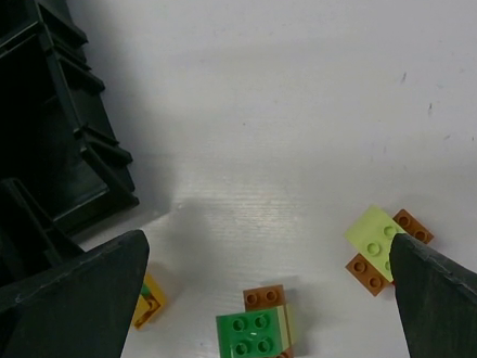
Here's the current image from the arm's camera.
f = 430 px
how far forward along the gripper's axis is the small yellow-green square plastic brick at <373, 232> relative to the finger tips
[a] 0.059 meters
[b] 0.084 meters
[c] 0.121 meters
b
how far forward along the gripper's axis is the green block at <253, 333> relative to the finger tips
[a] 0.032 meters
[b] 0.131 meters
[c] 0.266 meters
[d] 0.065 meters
a
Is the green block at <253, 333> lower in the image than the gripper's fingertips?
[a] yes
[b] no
a
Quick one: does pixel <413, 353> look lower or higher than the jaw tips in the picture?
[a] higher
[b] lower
b
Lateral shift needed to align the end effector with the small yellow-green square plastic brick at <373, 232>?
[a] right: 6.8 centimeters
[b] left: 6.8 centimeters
a
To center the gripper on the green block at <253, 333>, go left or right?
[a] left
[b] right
a
